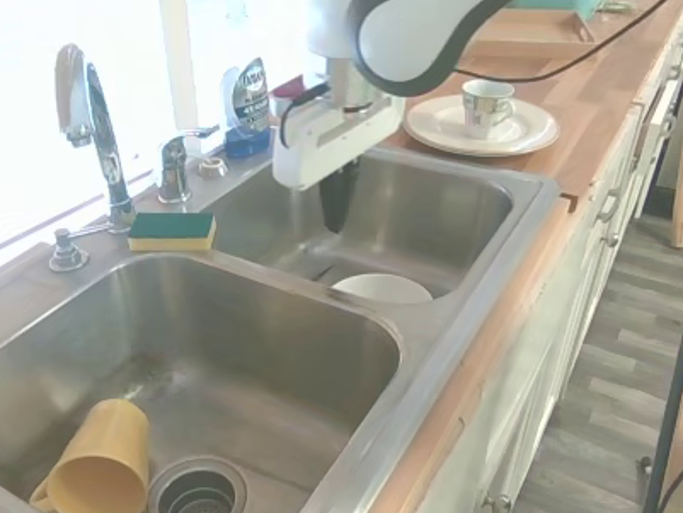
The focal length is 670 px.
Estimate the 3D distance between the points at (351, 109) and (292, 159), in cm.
8.7
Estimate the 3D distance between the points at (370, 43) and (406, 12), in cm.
3.7
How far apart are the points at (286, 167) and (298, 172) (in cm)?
1.3
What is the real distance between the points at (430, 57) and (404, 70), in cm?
2.3
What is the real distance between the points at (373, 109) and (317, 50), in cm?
12.2
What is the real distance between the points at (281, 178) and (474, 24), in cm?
24.9
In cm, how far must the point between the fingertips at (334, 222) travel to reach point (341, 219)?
1.1
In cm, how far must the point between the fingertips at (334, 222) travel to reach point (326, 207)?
3.3
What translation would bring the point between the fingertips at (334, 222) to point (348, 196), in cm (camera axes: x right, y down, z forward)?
1.5, -2.9, -2.0
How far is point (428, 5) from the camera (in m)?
0.513
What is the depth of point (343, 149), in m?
0.730
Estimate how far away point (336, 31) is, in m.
0.640
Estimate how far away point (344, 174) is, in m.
0.772
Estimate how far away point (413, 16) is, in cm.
51.7
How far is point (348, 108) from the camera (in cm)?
69.6
